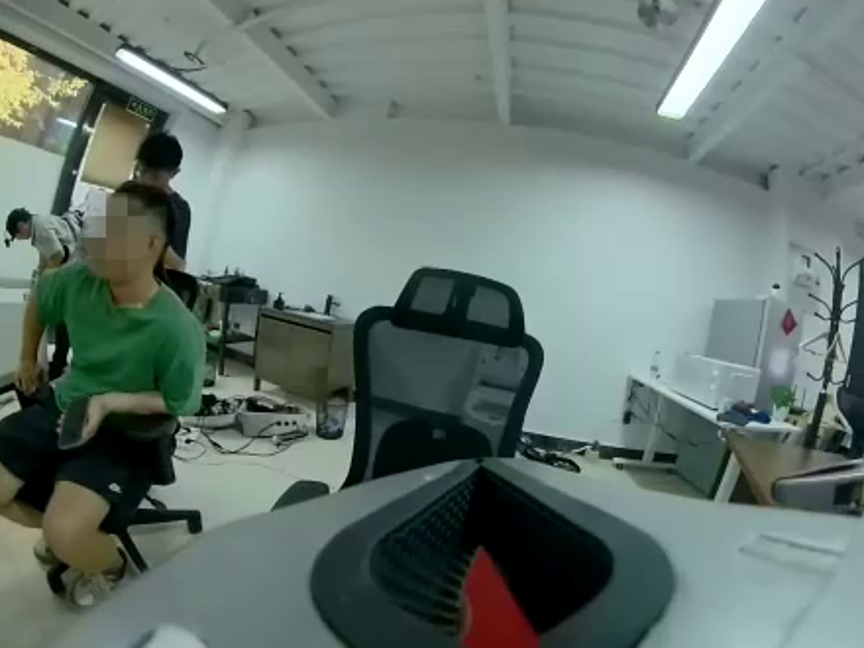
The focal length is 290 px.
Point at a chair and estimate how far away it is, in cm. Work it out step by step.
Position in the image: (442, 372)
Opposite edges: (354, 374), (533, 388)
Size in pixels = √((533 - 354)² + (388 - 374)²) = 180 px
Physical size ≈ 46.1 cm
Distance from the camera = focal length × physical size / size in pixels = 290 × 46.1 / 180 = 74.3 cm
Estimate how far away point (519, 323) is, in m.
0.752
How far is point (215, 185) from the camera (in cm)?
243.1
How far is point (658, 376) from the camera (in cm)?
208.3
